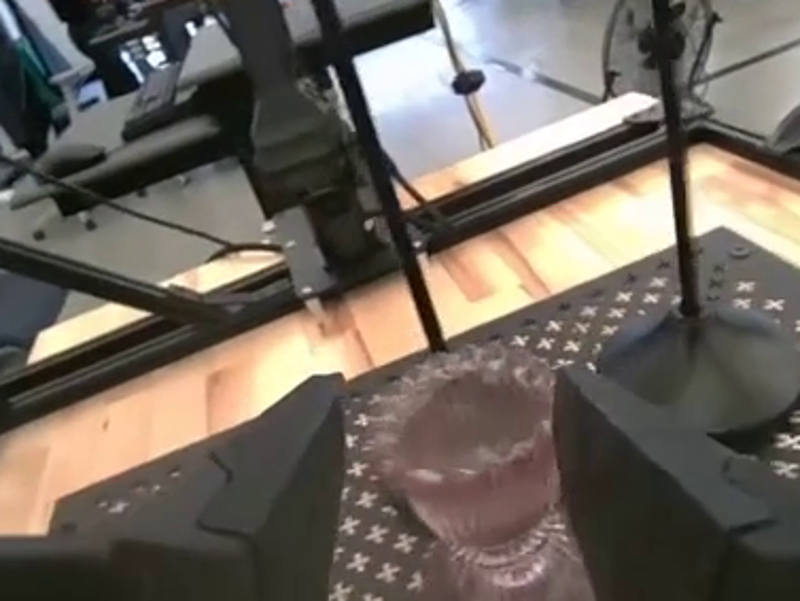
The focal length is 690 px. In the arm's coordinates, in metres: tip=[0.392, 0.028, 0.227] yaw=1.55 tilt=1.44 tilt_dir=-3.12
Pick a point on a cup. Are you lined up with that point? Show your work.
Cup: at (465, 464)
Where the gripper would land if lowered vertically: (505, 534)
Offset right in the image ≈ -0.004 m
Offset up in the image ≈ 0.009 m
Image right, in the arm's axes = (cos(yaw), sin(yaw)) = (cos(1.55), sin(1.55)) = (0.021, 1.000)
Image up, in the arm's axes = (-sin(yaw), cos(yaw)) = (-1.000, 0.021)
Move = offset right * image right + offset up * image up = -0.004 * (0.021, 1.000) + 0.009 * (-1.000, 0.021) = (-0.009, -0.004) m
New position = tip + move = (0.392, 0.028) + (-0.009, -0.004) = (0.383, 0.024) m
Distance to move = sqrt((-0.009)^2 + (-0.004)^2) = 0.010 m
Lined up (within 0.02 m)? 0.010 < 0.02, so yes
